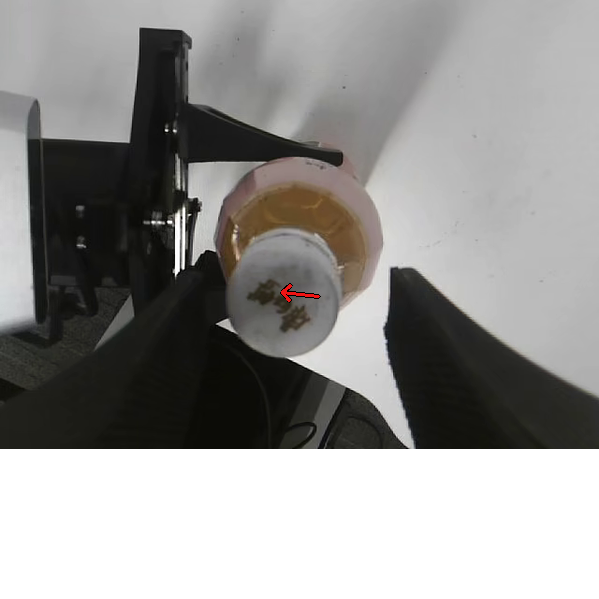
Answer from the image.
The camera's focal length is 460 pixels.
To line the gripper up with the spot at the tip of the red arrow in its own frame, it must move 0.9 cm up.
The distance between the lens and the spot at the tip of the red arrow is 11.1 cm.
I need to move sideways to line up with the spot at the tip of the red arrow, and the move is 0.4 cm left.
